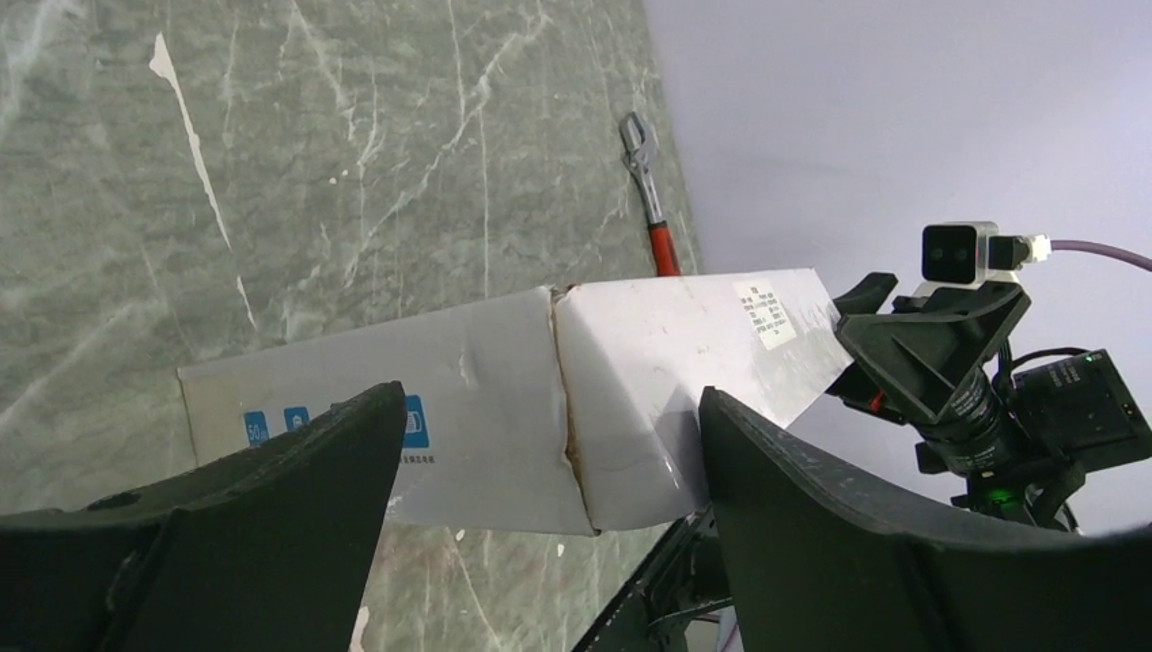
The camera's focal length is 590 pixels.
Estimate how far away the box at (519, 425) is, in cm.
14.6
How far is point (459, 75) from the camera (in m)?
0.434
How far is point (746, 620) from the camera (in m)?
0.106
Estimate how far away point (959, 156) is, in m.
0.643
